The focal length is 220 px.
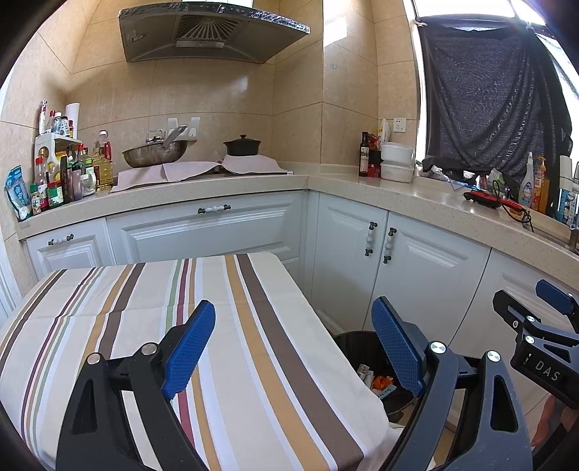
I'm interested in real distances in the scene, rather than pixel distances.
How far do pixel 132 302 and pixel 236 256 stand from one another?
0.294 m

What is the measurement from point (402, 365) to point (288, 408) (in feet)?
0.617

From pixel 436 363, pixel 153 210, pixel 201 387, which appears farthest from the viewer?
pixel 153 210

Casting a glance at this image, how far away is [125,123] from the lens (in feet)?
2.647

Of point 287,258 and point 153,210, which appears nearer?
point 153,210

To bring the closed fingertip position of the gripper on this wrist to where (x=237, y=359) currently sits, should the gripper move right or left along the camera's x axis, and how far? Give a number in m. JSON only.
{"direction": "left", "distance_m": 0.073}

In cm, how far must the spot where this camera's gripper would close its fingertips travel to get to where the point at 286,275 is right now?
35.8

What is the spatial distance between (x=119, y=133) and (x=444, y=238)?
148.6 cm

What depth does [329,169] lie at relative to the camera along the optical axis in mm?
1036

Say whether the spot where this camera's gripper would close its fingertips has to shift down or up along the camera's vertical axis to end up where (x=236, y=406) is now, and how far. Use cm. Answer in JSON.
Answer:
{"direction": "down", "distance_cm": 14.9}

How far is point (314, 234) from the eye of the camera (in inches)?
38.12

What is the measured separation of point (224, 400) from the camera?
20.1 centimetres

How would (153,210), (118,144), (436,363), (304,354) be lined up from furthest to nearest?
(118,144) > (153,210) > (304,354) > (436,363)

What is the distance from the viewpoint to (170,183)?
0.648 metres

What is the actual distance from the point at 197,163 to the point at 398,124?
1.060 metres

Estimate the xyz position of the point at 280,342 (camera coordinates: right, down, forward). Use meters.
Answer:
(-0.017, 0.144, 0.301)

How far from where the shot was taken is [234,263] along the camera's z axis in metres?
0.531

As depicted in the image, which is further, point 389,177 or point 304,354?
point 389,177

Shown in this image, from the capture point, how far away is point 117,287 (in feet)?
1.242

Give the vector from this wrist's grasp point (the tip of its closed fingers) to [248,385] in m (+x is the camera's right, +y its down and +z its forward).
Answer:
(-0.053, 0.137, 0.095)

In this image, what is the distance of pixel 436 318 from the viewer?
0.535 meters

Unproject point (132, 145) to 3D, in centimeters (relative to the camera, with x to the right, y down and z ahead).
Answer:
(-86.2, -52.6, 88.5)

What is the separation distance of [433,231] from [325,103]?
0.779 meters

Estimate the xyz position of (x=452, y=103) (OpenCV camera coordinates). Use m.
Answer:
(0.837, -0.733, 0.756)

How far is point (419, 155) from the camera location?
1.004m

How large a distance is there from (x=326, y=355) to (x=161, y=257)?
25.83 inches

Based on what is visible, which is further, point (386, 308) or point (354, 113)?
point (354, 113)
